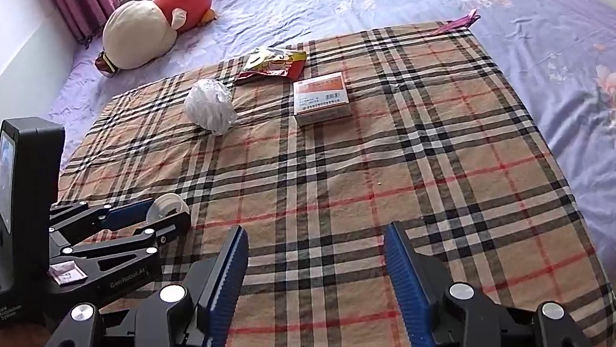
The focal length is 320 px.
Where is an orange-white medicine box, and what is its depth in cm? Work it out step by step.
Position in the image: (320, 98)
Endpoints: (294, 104), (346, 93)
Size in the image = √((346 - 294)² + (104 - 93)²) = 53 px
True size ≈ 4.9 cm
Distance from the camera = focal length × true size / size in the image = 320 × 4.9 / 53 = 29.6 cm
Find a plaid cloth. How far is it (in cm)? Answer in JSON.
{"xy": [437, 148], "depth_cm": 23.9}
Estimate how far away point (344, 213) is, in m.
0.220
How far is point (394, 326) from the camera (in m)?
0.158
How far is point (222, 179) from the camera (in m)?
0.273
